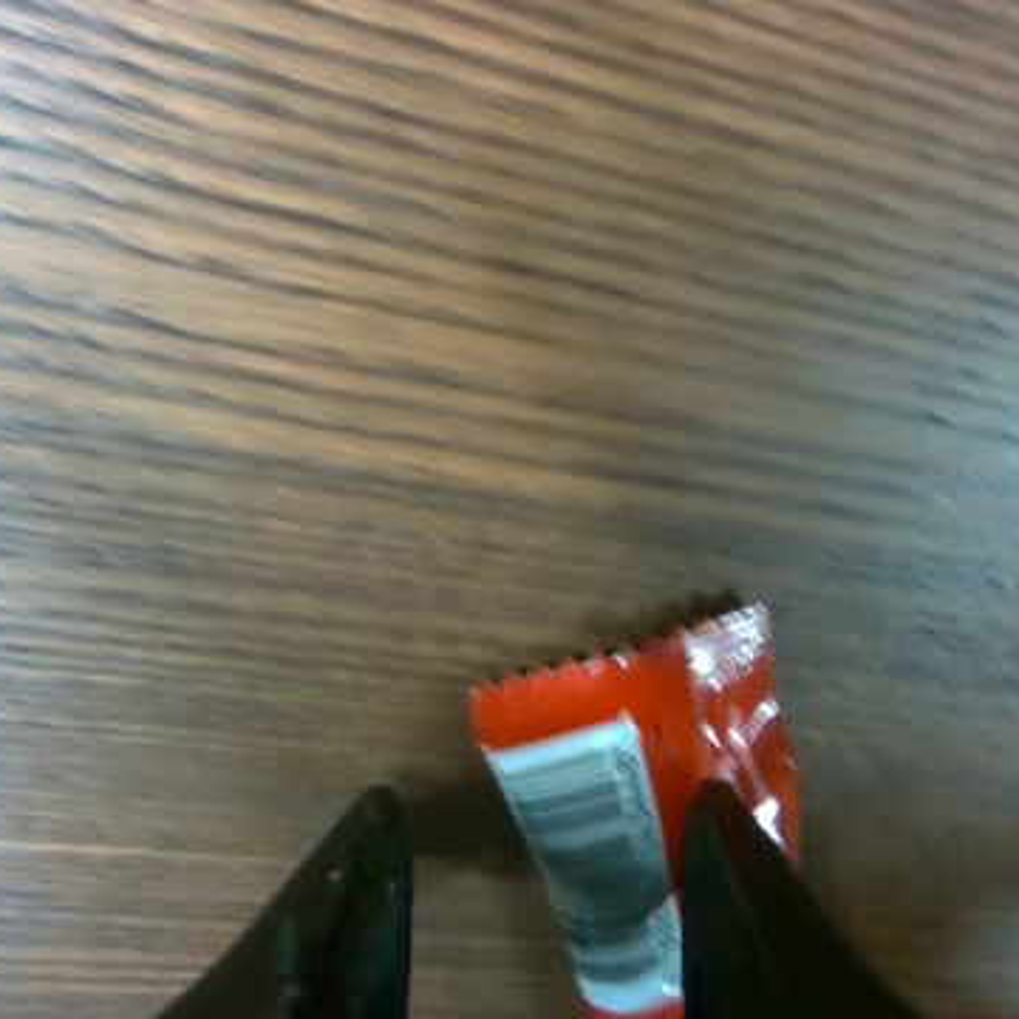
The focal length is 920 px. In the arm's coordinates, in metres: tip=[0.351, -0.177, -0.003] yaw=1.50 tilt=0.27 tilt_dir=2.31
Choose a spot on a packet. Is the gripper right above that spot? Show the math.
Packet: at (609, 731)
Going straight down, the gripper lands at: (537, 820)
Offset right in the image ≈ 0.007 m
Offset up in the image ≈ 0.010 m
Image right, in the arm's axes = (cos(yaw), sin(yaw)) = (cos(1.50), sin(1.50)) = (0.071, 0.997)
Image up, in the arm's axes = (-sin(yaw), cos(yaw)) = (-0.997, 0.071)
Move = offset right * image right + offset up * image up = 0.007 * (0.071, 0.997) + 0.010 * (-0.997, 0.071) = (-0.009, 0.008) m
Target = tip + move = (0.351, -0.177) + (-0.009, 0.008) = (0.342, -0.169) m
Distance to move = sqrt((-0.009)^2 + 0.008^2) = 0.012 m
Lined up (within 0.02 m)? 0.012 < 0.02, so yes
